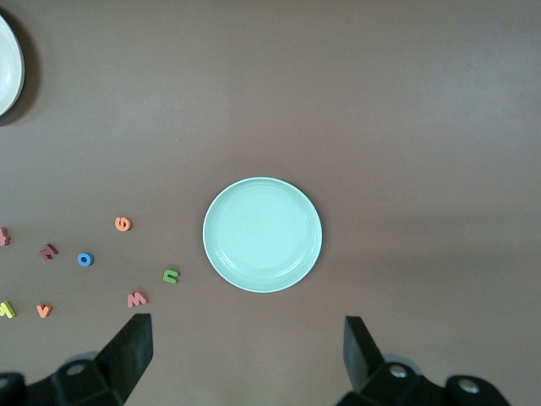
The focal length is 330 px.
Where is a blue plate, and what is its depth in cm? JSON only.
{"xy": [262, 226], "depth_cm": 56.2}
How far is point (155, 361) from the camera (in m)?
0.629
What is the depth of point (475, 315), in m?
0.573
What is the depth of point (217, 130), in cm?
54.3
